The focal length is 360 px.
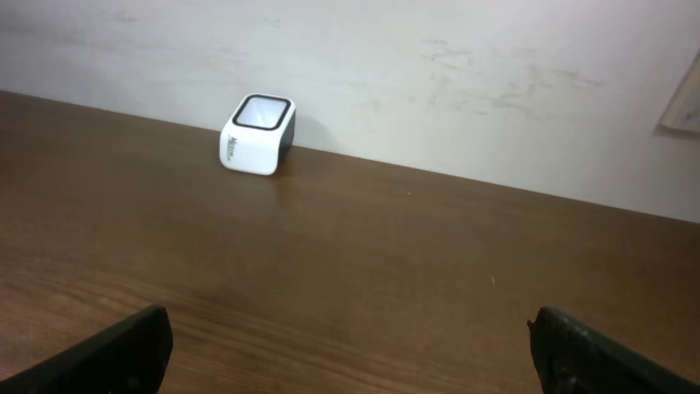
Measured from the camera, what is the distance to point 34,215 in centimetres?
39.1

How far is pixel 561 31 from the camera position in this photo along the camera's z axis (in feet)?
1.63

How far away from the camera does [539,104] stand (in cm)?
54.4

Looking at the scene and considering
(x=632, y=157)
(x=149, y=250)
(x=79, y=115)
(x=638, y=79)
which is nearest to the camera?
(x=149, y=250)

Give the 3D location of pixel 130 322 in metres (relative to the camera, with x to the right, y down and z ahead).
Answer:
(-0.050, 0.029, 0.081)

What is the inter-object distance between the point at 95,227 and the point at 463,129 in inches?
20.79

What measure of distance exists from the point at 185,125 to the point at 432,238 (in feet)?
1.68

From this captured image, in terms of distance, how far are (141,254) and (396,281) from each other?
0.26 m

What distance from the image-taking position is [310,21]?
55.8 cm

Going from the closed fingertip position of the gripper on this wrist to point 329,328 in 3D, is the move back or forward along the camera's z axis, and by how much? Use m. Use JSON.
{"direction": "forward", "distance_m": 0.209}

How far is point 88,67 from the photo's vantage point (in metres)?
0.67

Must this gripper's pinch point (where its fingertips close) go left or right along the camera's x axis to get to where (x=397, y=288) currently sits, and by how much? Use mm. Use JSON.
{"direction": "right", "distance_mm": 51}

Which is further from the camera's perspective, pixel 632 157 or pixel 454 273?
pixel 632 157

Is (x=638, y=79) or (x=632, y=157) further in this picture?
(x=632, y=157)

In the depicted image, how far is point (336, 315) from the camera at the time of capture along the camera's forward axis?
0.32 metres

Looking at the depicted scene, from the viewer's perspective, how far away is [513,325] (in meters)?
0.33

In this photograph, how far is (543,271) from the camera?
0.41 m

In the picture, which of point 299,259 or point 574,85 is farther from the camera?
point 574,85

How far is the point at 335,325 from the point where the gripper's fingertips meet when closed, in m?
0.23

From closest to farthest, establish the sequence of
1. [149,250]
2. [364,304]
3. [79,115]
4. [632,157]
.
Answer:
1. [364,304]
2. [149,250]
3. [632,157]
4. [79,115]

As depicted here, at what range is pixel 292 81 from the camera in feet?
1.99

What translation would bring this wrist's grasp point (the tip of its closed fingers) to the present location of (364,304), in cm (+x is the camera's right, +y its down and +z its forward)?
(1.7, 6.8, 23.9)

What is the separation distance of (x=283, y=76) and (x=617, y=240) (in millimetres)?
566

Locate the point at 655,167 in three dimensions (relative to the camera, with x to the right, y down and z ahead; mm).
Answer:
(485, -43, 551)

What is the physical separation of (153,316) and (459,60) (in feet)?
1.82

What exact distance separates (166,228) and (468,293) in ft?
1.10

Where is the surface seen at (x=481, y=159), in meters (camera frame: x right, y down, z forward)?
(0.229, -0.062, 0.600)
